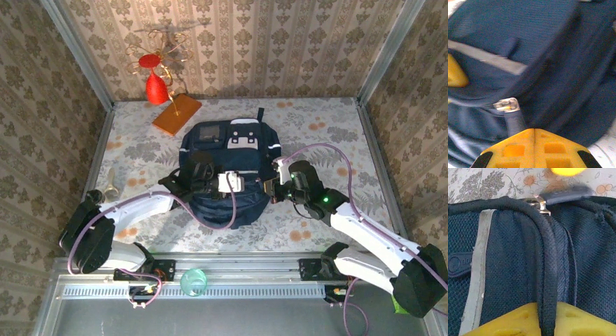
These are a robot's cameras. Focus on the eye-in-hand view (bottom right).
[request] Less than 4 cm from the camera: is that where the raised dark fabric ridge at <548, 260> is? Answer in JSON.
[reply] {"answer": false}
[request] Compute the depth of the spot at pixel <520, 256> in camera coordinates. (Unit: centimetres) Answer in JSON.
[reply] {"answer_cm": 10.8}
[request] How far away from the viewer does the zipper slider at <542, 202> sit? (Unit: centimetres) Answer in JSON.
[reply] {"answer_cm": 11.4}
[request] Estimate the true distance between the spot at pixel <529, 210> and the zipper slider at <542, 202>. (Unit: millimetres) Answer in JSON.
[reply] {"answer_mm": 11}
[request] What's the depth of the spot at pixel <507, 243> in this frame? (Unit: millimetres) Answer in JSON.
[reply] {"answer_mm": 113}
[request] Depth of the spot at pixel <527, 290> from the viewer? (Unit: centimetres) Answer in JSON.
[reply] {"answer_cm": 10.2}
